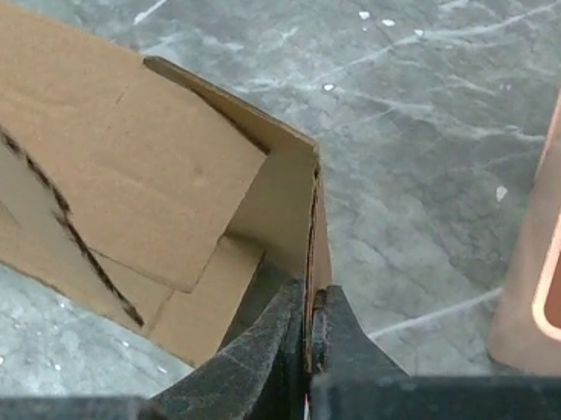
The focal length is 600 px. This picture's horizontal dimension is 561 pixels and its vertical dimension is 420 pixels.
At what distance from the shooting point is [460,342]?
0.200 meters

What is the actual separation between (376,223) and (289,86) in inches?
2.68

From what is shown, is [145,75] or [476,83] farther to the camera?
[476,83]

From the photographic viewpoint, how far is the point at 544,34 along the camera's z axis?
0.746 feet

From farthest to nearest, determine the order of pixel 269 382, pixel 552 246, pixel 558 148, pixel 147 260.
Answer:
pixel 558 148
pixel 147 260
pixel 552 246
pixel 269 382

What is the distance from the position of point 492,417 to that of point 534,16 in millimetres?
236

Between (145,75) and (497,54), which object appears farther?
(497,54)

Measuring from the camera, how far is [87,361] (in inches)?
8.98

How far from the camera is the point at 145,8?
271 mm

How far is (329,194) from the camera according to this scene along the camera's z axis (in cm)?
22.7

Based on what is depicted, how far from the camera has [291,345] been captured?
0.349 feet

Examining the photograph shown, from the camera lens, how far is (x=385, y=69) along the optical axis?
0.237m

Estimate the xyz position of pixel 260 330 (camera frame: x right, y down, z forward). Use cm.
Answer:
(-0.4, 2.4, 11.9)

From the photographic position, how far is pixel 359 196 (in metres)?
0.224

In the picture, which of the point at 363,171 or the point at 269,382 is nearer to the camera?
the point at 269,382

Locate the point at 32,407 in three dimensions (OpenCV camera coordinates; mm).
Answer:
(-14, 11, 35)

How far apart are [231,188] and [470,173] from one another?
0.352 ft

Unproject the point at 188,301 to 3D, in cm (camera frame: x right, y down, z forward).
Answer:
(-3.0, 3.0, 19.9)

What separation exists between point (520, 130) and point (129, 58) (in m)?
0.142

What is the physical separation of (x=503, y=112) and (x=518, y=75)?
17mm

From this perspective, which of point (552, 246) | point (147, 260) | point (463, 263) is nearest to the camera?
point (552, 246)

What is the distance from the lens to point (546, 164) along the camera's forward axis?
18.5 cm
